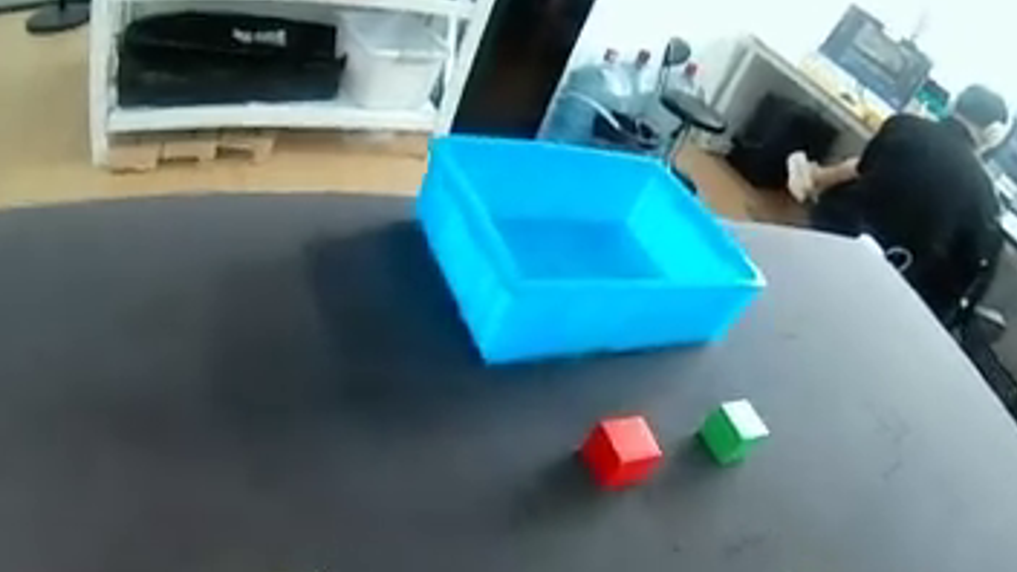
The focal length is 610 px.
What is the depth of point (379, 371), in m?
0.35
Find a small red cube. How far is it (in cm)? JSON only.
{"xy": [619, 452], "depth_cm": 33.6}
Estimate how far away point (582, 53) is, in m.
2.09
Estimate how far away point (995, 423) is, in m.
0.65
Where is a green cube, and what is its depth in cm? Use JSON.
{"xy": [735, 429], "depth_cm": 38.6}
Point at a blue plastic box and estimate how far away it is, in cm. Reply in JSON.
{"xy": [573, 249], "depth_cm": 49.8}
